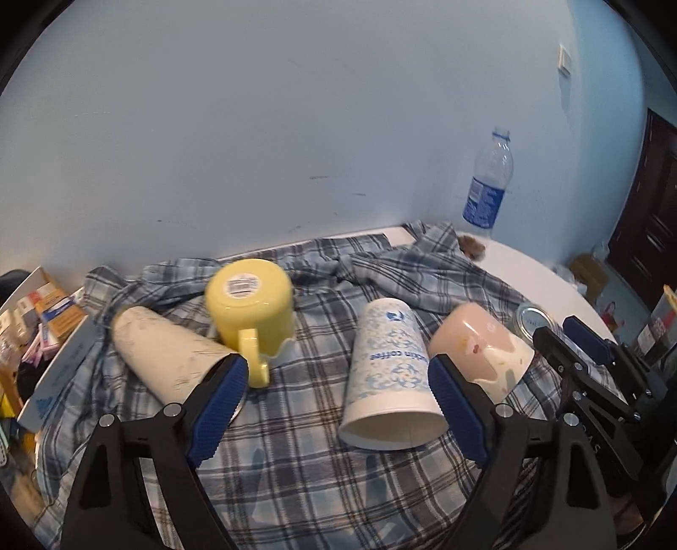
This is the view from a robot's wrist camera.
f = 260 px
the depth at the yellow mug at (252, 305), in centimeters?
About 21.4 cm.

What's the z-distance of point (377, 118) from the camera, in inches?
About 13.6 in.

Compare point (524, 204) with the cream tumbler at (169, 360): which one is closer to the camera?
The cream tumbler at (169, 360).

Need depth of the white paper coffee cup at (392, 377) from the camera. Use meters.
About 0.180 m.

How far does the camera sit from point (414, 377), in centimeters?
About 18.1 cm.

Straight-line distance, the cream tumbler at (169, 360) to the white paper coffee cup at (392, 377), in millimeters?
About 179 mm.

